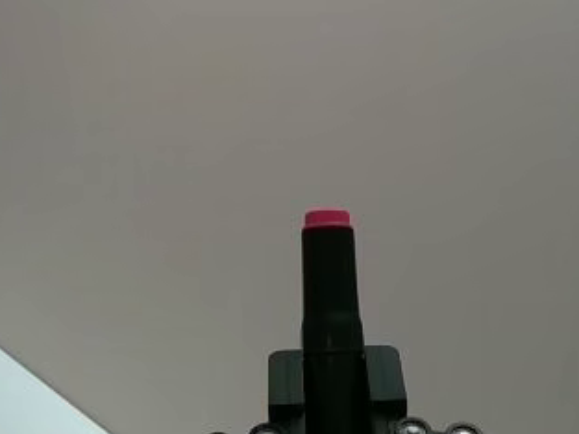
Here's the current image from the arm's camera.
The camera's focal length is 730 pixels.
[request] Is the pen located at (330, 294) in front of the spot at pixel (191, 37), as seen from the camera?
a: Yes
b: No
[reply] a
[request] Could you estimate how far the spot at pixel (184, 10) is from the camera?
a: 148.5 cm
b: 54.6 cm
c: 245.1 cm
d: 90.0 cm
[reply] b
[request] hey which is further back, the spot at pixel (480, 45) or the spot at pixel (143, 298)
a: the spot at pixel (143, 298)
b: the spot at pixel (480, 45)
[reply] a
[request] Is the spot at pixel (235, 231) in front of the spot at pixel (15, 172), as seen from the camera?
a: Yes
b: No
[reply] a
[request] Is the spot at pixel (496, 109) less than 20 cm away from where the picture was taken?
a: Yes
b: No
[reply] b
